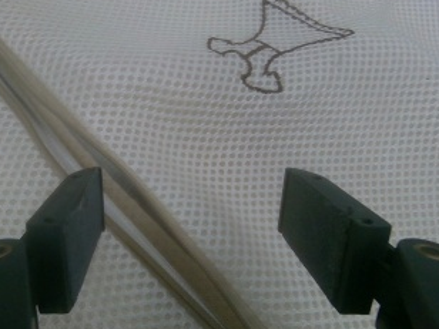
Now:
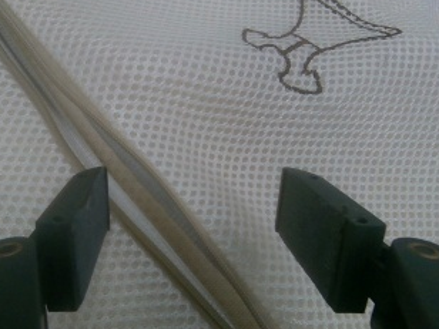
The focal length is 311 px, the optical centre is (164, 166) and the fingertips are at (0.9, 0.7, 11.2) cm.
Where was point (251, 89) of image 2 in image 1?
[216, 92]
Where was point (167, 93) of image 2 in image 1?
[137, 99]
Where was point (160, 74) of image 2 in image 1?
[130, 82]
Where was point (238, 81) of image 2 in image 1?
[204, 85]
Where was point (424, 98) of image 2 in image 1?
[378, 92]
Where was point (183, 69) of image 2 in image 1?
[151, 76]
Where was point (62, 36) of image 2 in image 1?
[39, 53]
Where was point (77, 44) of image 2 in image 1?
[54, 59]
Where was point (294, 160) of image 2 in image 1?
[262, 154]
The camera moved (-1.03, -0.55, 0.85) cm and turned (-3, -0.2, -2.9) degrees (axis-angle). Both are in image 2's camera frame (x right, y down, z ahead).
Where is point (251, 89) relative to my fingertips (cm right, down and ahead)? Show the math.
In image 1: (216, 92)
Lens distortion: small
With the camera's turn undone = (216, 92) rotated by (3, 0.2, 2.9) degrees = (222, 77)
Shift in x = 222 − 251 = -29 px
Pixels from centre = 222 − 164 = 58 px
Depth = (focal length × move right − pixels from centre × move ahead) ÷ shift = (311 × (-1.03) − 58 × 0.85) ÷ (-29) = (-320.33 − 49.3) ÷ (-29) = -369.63 ÷ (-29) = 12.7 cm
Right of the camera = (x − centre x) × depth ÷ focal length = (251 − 164) × 12.7 ÷ 311 = 3.6 cm
Down from the camera = (y − centre y) × depth ÷ focal length = (89 − 166) × 12.7 ÷ 311 = -3.1 cm
From the fingertips = (right, down, depth) − fingertips = (3.6, -3.1, 12.7) − (0.9, 0.7, 11.2) = (2.7, -3.8, 1.5) cm
Between the fingers? no
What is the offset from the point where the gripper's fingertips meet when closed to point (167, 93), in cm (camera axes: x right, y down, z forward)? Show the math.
In image 1: (137, 99)
Lens distortion: small
With the camera's turn undone = (137, 99) rotated by (3, 0.2, 2.9) degrees = (142, 81)
Shift in x = 142 − 167 = -25 px
Pixels from centre = 142 − 164 = -22 px
Depth = (focal length × move right − pixels from centre × move ahead) ÷ shift = (311 × (-1.03) − (-22) × 0.85) ÷ (-25) = (-320.33 − (-18.7)) ÷ (-25) = -301.63 ÷ (-25) = 12.1 cm
Right of the camera = (x − centre x) × depth ÷ focal length = (167 − 164) × 12.1 ÷ 311 = 0.1 cm
Down from the camera = (y − centre y) × depth ÷ focal length = (93 − 166) × 12.1 ÷ 311 = -2.8 cm
From the fingertips = (right, down, depth) − fingertips = (0.1, -2.8, 12.1) − (0.9, 0.7, 11.2) = (-0.8, -3.5, 0.9) cm
Between the fingers? no
